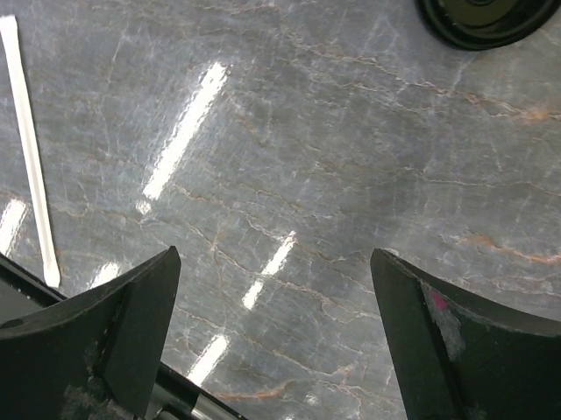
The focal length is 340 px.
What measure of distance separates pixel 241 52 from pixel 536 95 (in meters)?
0.217

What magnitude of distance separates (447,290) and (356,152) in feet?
0.603

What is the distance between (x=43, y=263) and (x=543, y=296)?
44.8cm

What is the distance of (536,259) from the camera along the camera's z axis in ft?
0.881

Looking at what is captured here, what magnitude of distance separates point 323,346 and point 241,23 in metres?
0.281

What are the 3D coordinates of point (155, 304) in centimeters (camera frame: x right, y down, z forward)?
(-4.4, 3.3, 12.2)

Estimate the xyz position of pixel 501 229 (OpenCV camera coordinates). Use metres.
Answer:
(0.175, 0.015, 0.266)

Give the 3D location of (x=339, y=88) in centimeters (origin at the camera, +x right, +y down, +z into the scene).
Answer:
(4.6, -9.2, 25.8)

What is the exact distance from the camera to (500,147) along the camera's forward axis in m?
0.252

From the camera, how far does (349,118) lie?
0.860 feet

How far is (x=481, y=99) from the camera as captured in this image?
0.246 meters

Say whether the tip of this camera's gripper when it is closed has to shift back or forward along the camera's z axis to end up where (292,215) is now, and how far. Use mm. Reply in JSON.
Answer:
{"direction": "forward", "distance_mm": 138}

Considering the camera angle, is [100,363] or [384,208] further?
[384,208]

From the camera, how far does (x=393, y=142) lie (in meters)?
0.262

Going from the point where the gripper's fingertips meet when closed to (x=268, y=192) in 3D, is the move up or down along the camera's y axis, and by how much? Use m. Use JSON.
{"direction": "up", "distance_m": 0.035}

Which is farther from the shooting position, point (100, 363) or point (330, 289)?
point (330, 289)

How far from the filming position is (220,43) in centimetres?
26.2

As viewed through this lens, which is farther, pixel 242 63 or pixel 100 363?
pixel 242 63

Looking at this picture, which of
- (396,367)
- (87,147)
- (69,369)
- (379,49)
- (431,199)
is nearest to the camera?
(69,369)

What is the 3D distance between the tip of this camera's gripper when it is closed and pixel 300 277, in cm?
15.7

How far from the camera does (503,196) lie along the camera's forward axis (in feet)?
0.855

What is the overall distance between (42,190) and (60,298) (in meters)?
0.112

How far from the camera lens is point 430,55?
0.244 meters

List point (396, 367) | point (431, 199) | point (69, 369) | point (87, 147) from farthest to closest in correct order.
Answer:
point (87, 147), point (431, 199), point (396, 367), point (69, 369)

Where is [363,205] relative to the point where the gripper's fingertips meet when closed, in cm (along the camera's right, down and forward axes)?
(7.0, -2.5, 12.8)

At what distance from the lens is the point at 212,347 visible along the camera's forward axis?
33.0 centimetres

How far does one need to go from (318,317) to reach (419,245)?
107 mm
